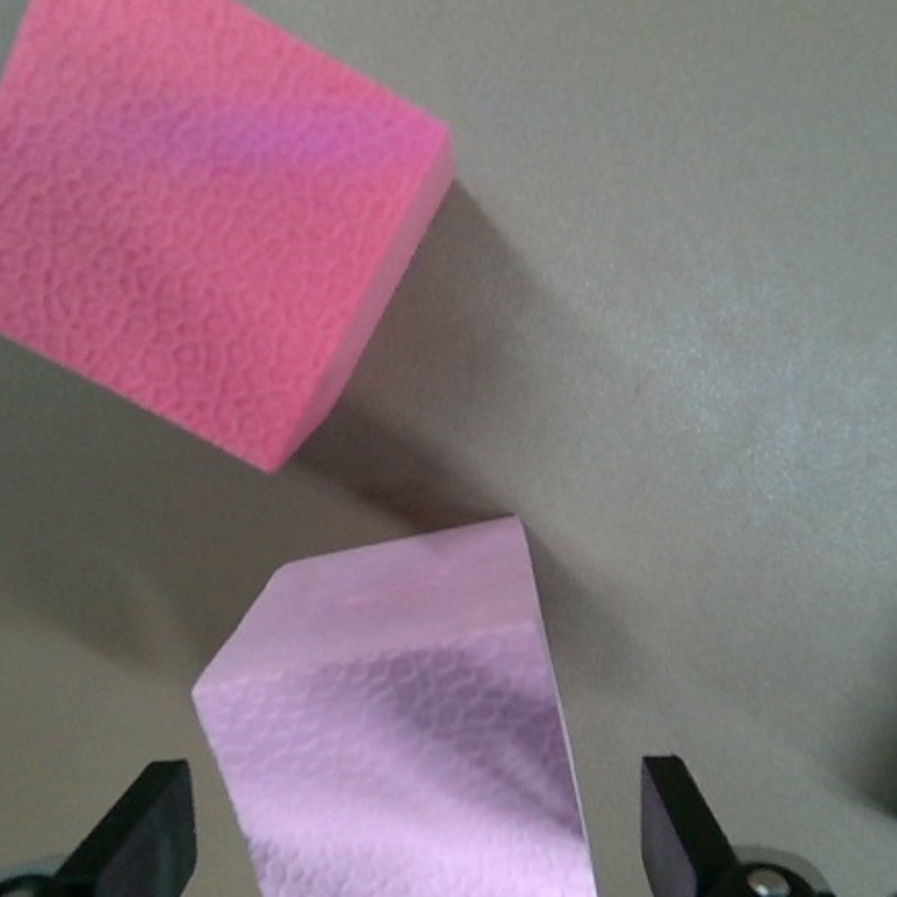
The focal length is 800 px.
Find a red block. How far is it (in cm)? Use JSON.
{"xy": [190, 202], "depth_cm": 11.3}
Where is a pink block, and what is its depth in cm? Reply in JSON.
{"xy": [406, 780], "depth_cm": 13.1}
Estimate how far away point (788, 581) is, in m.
0.191
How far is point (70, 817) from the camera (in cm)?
20.5
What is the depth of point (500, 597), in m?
0.138
